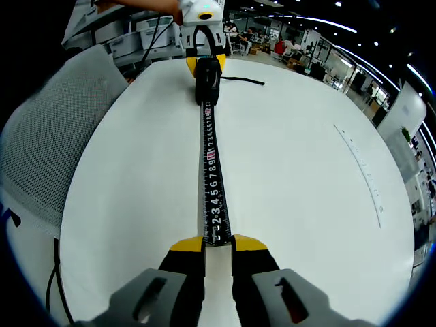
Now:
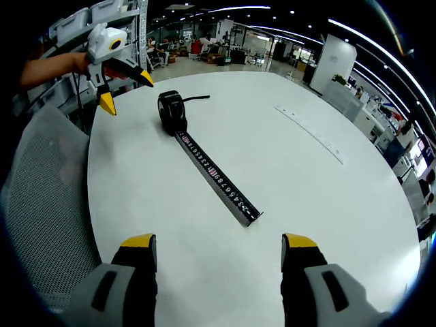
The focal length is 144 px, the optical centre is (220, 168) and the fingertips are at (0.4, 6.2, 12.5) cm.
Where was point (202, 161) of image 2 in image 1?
[209, 138]
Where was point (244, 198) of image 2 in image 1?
[224, 206]
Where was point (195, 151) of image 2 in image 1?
[208, 126]
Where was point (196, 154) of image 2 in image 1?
[207, 130]
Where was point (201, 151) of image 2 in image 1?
[213, 128]
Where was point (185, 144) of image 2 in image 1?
[204, 115]
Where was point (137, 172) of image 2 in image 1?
[144, 126]
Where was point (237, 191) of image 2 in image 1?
[222, 192]
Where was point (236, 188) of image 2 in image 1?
[223, 188]
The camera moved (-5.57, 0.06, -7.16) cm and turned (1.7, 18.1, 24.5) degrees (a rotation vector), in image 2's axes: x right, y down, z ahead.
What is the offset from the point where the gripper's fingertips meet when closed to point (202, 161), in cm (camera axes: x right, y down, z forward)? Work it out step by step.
Match in image 1: (209, 138)
Lens distortion: small
With the camera's turn undone = (209, 138) rotated by (-1.7, -18.1, -24.5) degrees = (150, 158)
Shift in x = 150 - 202 = -52 px
Pixels from centre = 150 - 220 = -70 px
Depth = (focal length × move right - pixels from centre × move ahead) / shift = (144 × (-5.57) - (-70) × (-7.16)) / (-52) = (-802.08 - 501.2) / (-52) = -1303.28 / (-52) = 25.1 cm
Right of the camera = (x - centre x) × depth / focal length = (202 - 220) × 25.1 / 144 = -3.1 cm
Down from the camera = (y - centre y) × depth / focal length = (161 - 168) × 25.1 / 144 = -1.2 cm
Offset = (right, down, depth) - fingertips = (-3.1, -1.2, 25.1) - (0.4, 6.2, 12.5) = (-3.5, -7.4, 12.6) cm
Is that point where the fingertips would close? no
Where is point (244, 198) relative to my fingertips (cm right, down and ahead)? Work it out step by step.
Match in image 1: (224, 206)
Lens distortion: small
With the camera's turn undone = (224, 206) rotated by (-1.7, -18.1, -24.5) degrees = (196, 216)
Shift in x = 196 - 244 = -48 px
Pixels from centre = 196 - 220 = -24 px
Depth = (focal length × move right - pixels from centre × move ahead) / shift = (144 × (-5.57) - (-24) × (-7.16)) / (-48) = (-802.08 - 171.84) / (-48) = -973.92 / (-48) = 20.3 cm
Right of the camera ≈ 3.4 cm
Down from the camera ≈ 4.4 cm
Offset = (right, down, depth) - fingertips = (3.4, 4.4, 20.3) - (0.4, 6.2, 12.5) = (3.0, -1.8, 7.8) cm
Is that point where the fingertips would close? no
